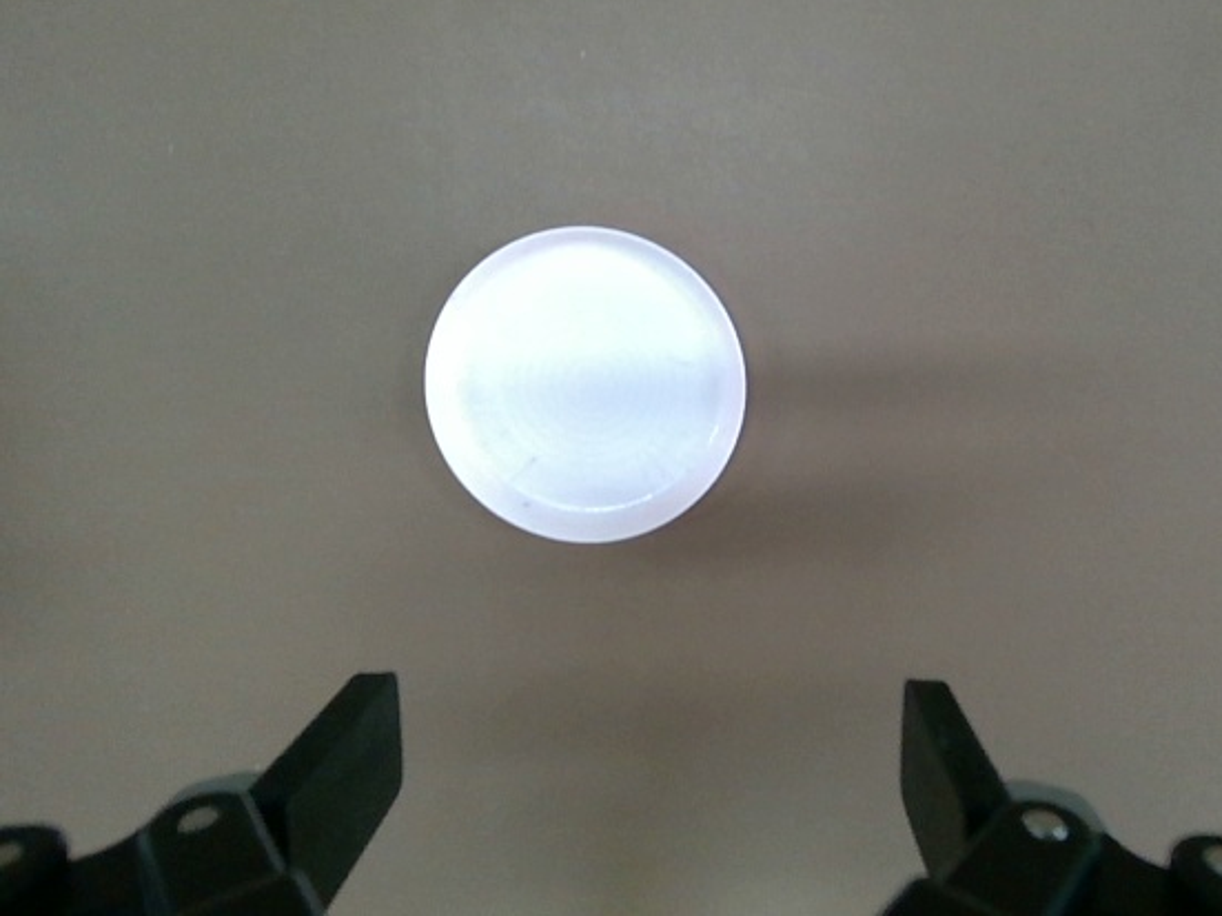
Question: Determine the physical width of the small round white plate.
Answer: I'd say 186 millimetres.

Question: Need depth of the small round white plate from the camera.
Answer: I'd say 515 millimetres.

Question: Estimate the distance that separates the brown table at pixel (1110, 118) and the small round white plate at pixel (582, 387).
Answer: About 347 millimetres, straight-line.

